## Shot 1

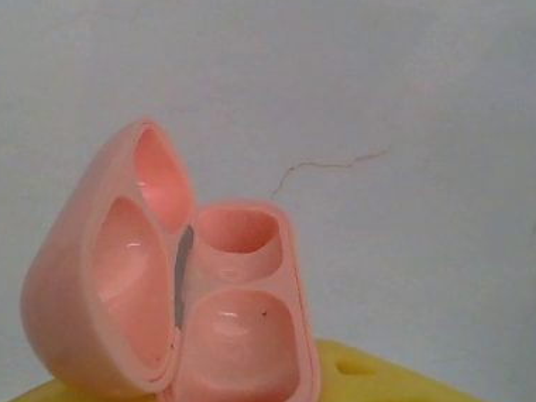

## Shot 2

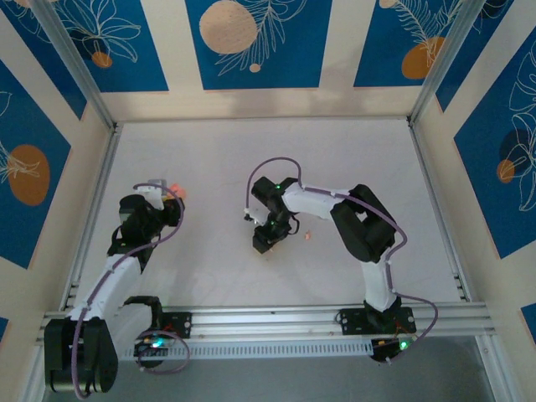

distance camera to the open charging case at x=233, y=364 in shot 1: 76mm.
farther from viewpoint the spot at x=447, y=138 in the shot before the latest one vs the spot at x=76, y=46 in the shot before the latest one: The spot at x=447, y=138 in the shot before the latest one.
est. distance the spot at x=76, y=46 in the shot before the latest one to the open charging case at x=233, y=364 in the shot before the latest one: 268mm.
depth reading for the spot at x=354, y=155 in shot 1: 328mm.
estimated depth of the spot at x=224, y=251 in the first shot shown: 99mm.
